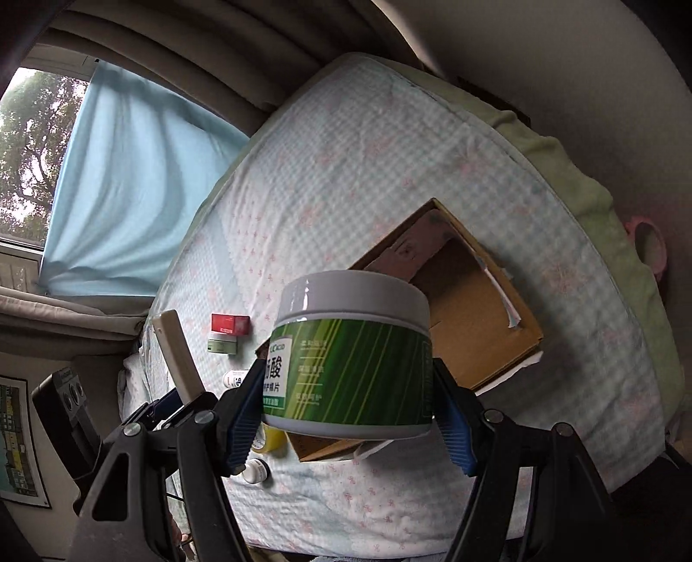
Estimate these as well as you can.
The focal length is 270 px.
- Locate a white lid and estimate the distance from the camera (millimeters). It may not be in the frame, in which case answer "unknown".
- x=352, y=296, 86mm
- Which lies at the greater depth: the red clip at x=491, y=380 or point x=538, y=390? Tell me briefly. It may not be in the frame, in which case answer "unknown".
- unknown
